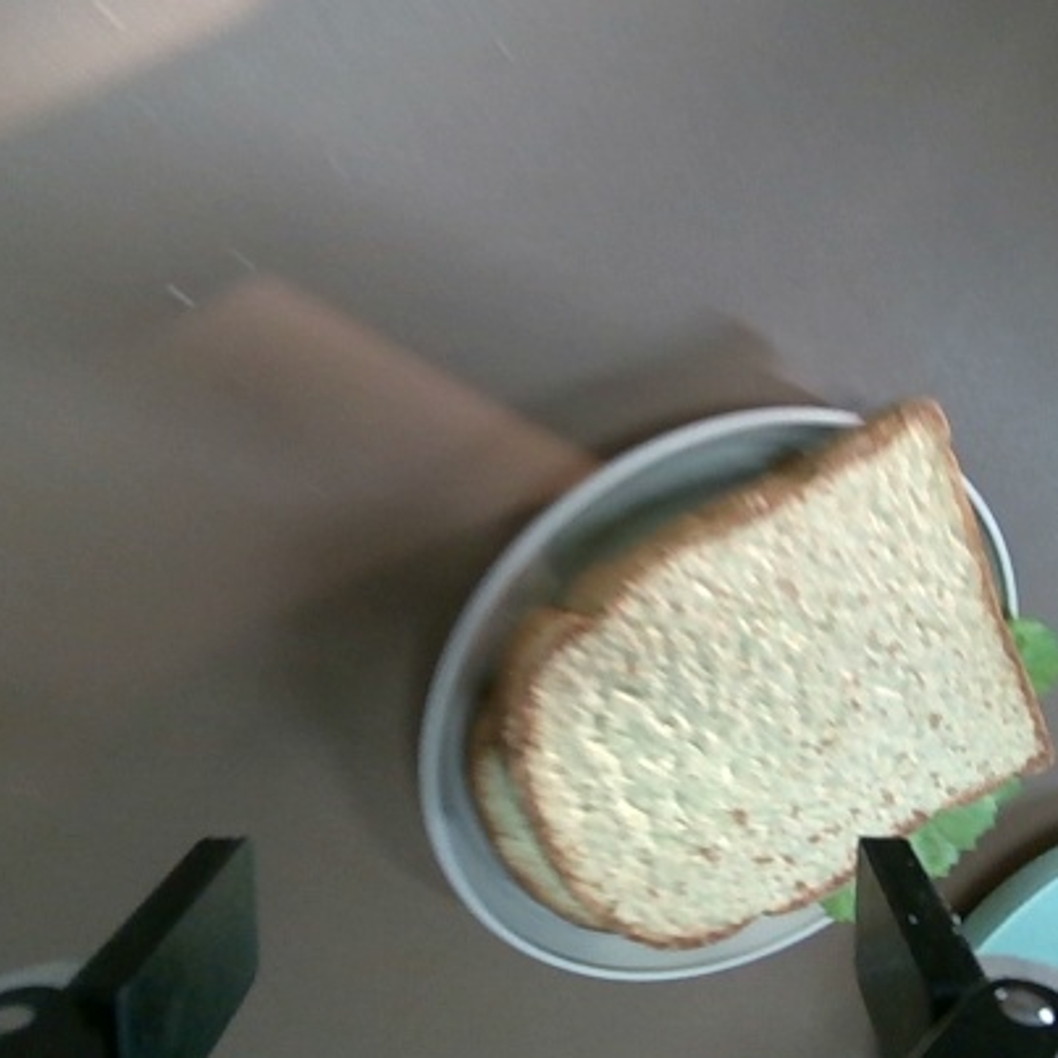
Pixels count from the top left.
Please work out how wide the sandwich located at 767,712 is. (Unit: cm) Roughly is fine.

16 cm

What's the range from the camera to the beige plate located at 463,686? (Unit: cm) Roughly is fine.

29 cm

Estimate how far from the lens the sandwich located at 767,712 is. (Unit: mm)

280 mm

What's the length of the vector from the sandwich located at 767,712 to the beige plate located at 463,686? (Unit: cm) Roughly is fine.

9 cm

